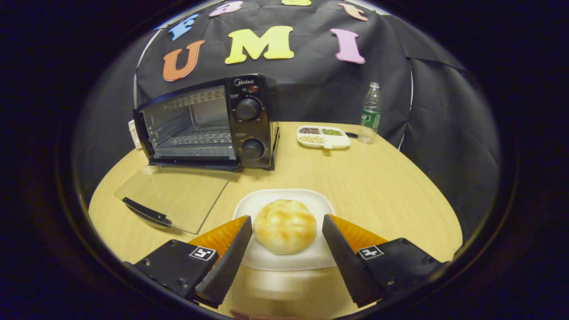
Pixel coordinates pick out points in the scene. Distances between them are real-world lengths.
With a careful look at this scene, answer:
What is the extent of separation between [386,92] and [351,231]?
0.880 metres

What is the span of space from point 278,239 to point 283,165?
21.0 cm

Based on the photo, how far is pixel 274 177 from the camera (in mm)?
275

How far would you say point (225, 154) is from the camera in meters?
0.276

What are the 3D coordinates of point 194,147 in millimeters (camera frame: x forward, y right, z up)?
(277, -210, 40)

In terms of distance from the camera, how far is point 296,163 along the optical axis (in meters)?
0.315

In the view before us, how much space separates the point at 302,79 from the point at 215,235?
0.728m

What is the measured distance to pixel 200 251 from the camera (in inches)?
2.44

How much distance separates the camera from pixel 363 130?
1.287 ft

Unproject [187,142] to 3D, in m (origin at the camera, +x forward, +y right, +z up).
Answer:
(0.319, -0.273, 0.064)

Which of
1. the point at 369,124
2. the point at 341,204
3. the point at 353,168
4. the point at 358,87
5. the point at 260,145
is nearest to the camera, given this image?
the point at 341,204

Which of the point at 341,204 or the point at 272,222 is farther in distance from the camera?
the point at 341,204

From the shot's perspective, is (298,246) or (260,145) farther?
(260,145)

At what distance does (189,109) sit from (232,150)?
26.8cm

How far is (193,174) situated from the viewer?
271 mm

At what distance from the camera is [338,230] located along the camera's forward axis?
0.346 feet

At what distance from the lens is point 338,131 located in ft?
1.486

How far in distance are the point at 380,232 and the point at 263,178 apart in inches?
9.34

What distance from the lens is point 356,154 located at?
349mm

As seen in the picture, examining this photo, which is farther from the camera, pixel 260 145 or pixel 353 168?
pixel 353 168

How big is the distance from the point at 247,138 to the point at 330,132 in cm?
30.0

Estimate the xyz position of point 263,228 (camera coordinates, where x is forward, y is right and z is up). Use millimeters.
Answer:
(129, -22, -76)

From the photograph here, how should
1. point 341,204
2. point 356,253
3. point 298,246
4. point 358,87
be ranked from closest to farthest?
point 356,253 → point 298,246 → point 341,204 → point 358,87
